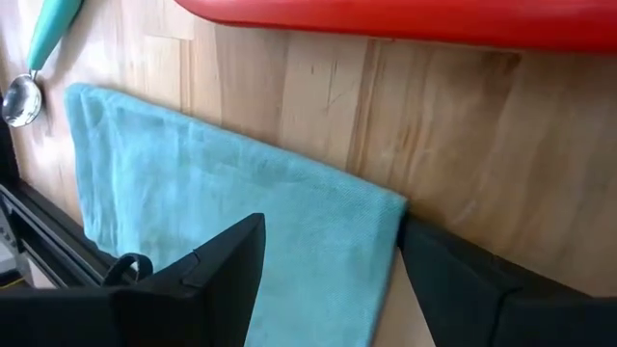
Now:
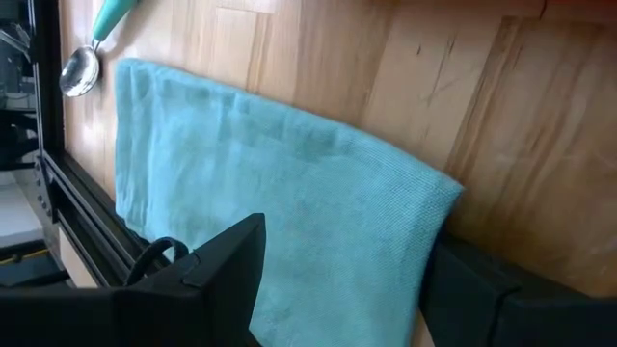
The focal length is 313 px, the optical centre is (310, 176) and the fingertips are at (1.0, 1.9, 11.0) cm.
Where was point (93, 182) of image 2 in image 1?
[57, 209]
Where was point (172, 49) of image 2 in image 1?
[109, 74]
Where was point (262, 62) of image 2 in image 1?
[191, 84]
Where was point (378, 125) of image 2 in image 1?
[291, 134]
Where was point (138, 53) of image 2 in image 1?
[78, 77]
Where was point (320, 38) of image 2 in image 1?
[234, 61]
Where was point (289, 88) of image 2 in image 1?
[217, 107]
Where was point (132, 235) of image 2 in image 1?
[105, 258]
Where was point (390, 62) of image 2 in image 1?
[292, 80]
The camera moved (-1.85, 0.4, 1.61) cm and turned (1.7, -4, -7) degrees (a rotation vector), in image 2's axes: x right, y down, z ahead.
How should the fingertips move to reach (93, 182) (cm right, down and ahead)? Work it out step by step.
Match in image 1: (57, 209)
Lens distortion: small
With the camera's turn undone = (57, 209) rotated by (-1.7, 4, 7) degrees = (88, 188)
Disparity in y = 188 − 182 = 6 px, too small to triangulate
Depth by eye ≈ 27.2 cm
Right of the camera ≈ -19.1 cm
Down from the camera ≈ 0.6 cm
From the fingertips = (right, down, depth) − fingertips = (-19.1, 0.6, 27.2) − (1.0, 1.9, 11.0) = (-20.1, -1.3, 16.2) cm
Between the fingers? no
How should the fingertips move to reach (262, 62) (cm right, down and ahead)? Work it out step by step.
Match in image 1: (191, 84)
Lens distortion: small
With the camera's turn undone = (191, 84) rotated by (-1.7, 4, 7) degrees = (227, 84)
Disparity in x = 227 − 262 = -35 px
Pixels from centre = 227 − 310 = -83 px
Depth = (focal length × move right − pixels from centre × move ahead) ÷ disparity = (313 × (-1.85) − (-83) × 1.61) ÷ (-35) = (-579.05 − (-133.63)) ÷ (-35) = -445.42 ÷ (-35) = 12.7 cm
Right of the camera = (x − centre x) × depth ÷ focal length = (262 − 310) × 12.7 ÷ 313 = -1.9 cm
Down from the camera = (y − centre y) × depth ÷ focal length = (62 − 176) × 12.7 ÷ 313 = -4.6 cm
From the fingertips = (right, down, depth) − fingertips = (-1.9, -4.6, 12.7) − (1.0, 1.9, 11.0) = (-2.9, -6.5, 1.7) cm
Between the fingers? no
